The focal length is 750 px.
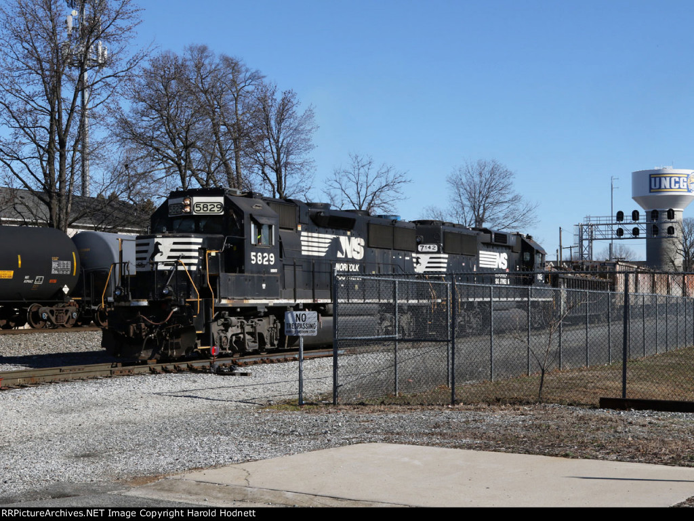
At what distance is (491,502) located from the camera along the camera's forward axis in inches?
239

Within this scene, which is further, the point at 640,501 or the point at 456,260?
the point at 456,260

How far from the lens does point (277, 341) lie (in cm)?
2091

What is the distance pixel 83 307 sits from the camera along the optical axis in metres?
27.3

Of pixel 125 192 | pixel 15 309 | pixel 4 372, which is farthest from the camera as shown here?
pixel 125 192

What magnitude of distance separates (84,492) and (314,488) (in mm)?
2150

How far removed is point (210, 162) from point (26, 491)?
35709 millimetres

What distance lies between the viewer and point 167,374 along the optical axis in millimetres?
16328

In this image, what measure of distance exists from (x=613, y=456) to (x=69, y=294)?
22.6m

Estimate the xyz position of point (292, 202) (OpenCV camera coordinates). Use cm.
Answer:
(-156, -166, 2139)

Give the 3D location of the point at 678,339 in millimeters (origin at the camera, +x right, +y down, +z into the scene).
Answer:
(11055, 2648, 25031)

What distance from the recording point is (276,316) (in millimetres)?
20953

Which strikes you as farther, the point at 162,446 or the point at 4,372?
the point at 4,372

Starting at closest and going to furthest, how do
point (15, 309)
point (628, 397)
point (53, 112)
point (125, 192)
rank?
1. point (628, 397)
2. point (15, 309)
3. point (53, 112)
4. point (125, 192)

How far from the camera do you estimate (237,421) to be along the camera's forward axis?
11.0 m

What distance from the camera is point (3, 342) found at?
22359 mm

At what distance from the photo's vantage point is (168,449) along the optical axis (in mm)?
8883

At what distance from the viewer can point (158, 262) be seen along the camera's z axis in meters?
18.0

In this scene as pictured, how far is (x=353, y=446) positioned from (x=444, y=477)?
1887 millimetres

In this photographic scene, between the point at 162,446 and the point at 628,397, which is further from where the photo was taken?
the point at 628,397

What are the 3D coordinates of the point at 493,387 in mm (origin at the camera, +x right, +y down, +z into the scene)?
(2769, 2415, 14211)

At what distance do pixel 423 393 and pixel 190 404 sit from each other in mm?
4206

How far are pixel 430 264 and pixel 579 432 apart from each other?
709 inches
